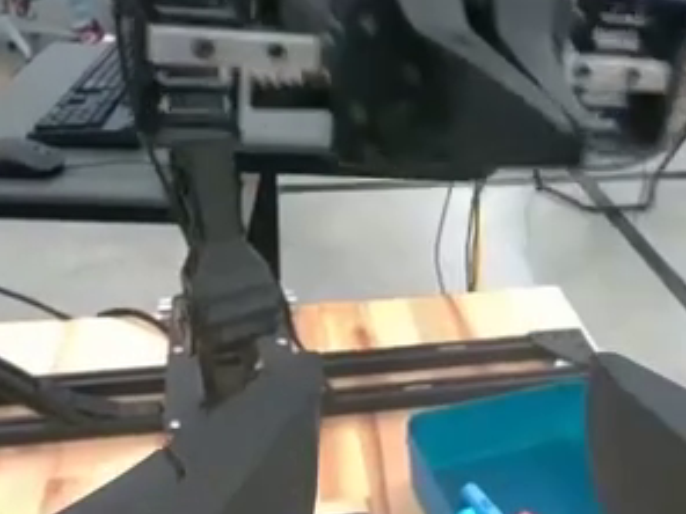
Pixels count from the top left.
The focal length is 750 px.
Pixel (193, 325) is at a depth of 65.7 centimeters.
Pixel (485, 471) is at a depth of 68.3 centimeters.
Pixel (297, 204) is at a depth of 290.7 centimeters.
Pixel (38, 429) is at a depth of 70.3 centimeters.
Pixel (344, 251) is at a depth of 263.4 centimeters.
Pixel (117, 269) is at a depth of 247.1 centimeters.
